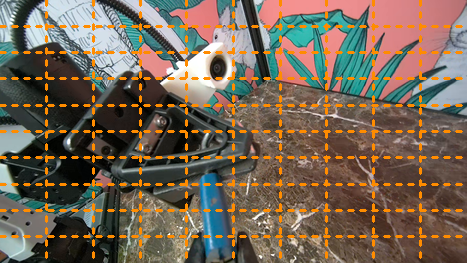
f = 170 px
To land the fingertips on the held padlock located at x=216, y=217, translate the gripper 0.0 cm left, 2.4 cm up and 0.6 cm back.
